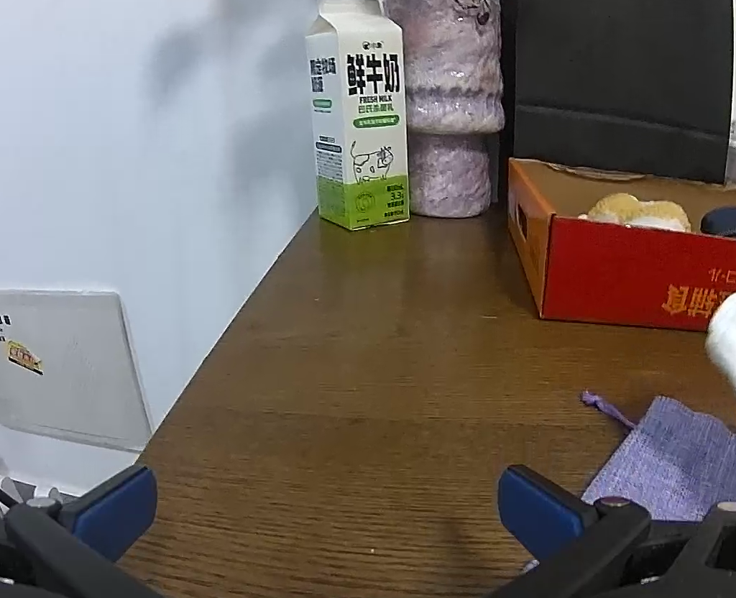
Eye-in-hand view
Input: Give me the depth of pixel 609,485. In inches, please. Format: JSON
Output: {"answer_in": 8}
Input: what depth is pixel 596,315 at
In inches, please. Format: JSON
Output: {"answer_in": 13}
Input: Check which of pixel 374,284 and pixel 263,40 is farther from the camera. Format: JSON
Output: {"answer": "pixel 263,40"}
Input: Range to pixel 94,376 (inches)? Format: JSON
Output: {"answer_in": 34}
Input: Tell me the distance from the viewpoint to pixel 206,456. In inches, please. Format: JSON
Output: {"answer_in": 9}
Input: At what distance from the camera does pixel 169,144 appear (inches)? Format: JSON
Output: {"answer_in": 27}
